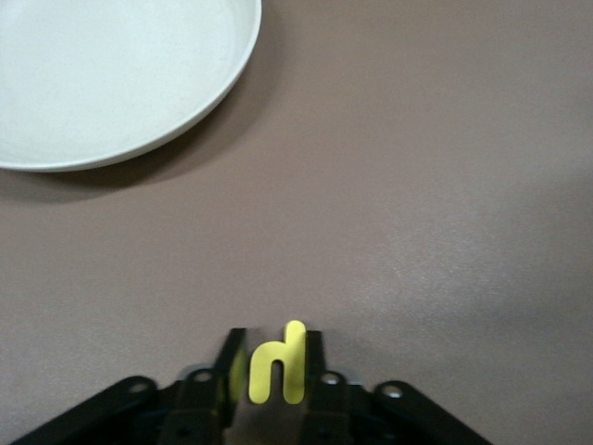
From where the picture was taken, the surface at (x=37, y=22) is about 222 mm away.
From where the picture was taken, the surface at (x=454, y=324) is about 168 mm away.
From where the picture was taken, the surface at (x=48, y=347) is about 158 mm away.
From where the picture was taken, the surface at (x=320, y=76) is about 216 mm away.
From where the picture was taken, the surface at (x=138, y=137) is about 193 mm away.
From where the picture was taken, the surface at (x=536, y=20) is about 239 mm away.
